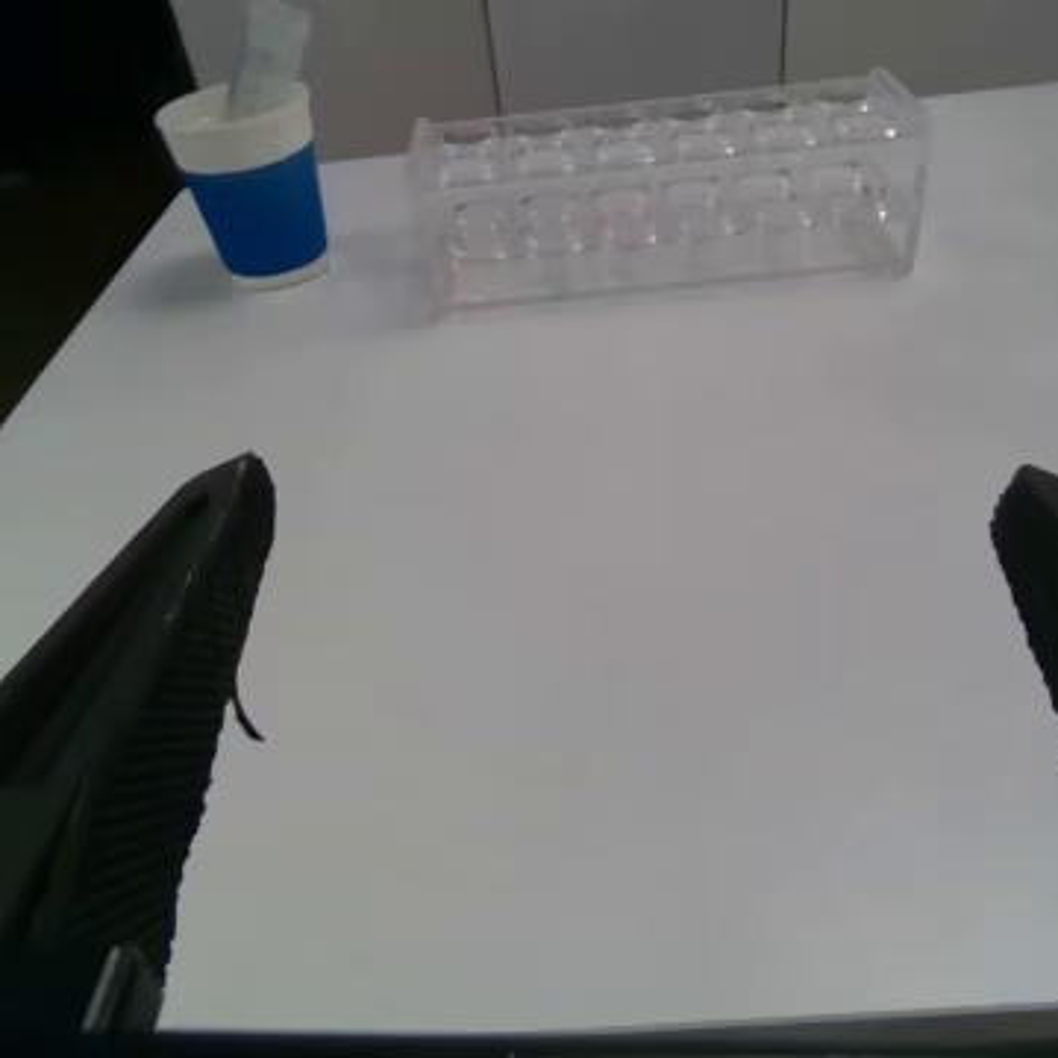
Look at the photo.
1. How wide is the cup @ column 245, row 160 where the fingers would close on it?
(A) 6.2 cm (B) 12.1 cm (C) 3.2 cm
(A)
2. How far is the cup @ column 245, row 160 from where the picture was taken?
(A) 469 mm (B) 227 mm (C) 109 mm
(A)
